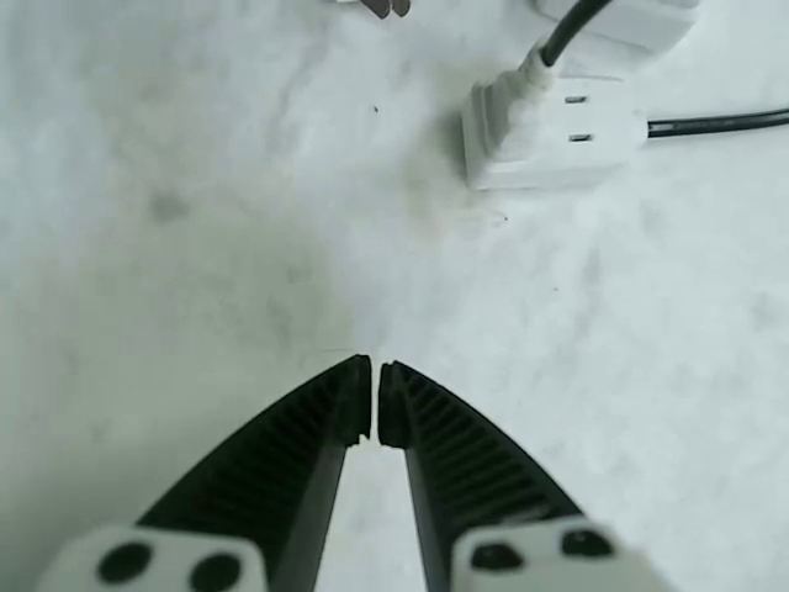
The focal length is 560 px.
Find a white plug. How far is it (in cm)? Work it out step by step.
Position in the image: (540, 141)
Endpoints: (462, 118), (637, 111)
Size in pixels = √((637 − 462)² + (118 − 111)²) = 175 px
True size ≈ 5.6 cm
Depth = focal length × true size ÷ size in pixels = 560 × 5.6 ÷ 175 = 17.9 cm
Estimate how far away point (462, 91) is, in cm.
18.3
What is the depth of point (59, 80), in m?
0.186
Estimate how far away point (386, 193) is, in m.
0.180
